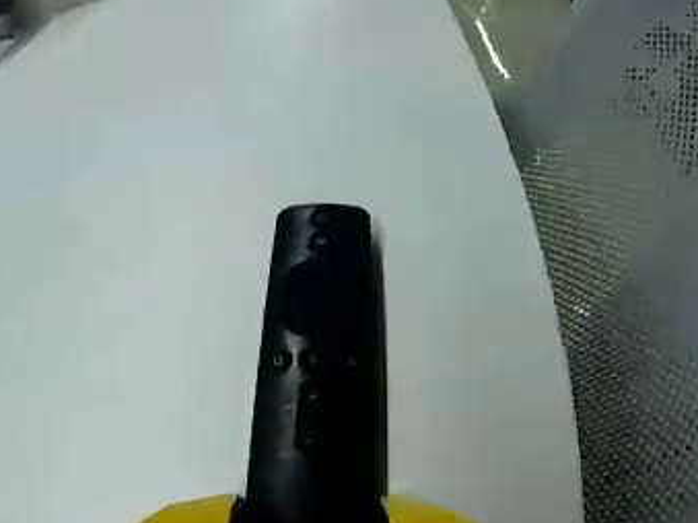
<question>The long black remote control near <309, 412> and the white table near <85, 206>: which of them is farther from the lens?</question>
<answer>The white table lies farther out.</answer>
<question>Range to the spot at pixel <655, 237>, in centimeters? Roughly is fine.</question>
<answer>Roughly 15 cm.</answer>
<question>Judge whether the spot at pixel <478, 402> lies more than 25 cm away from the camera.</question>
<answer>no</answer>
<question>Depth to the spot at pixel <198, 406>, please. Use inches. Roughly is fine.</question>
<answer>Roughly 5 in from the viewpoint.</answer>
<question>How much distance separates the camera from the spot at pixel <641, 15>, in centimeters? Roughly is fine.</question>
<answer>16 cm from the camera.</answer>
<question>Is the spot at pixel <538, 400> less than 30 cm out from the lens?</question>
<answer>yes</answer>
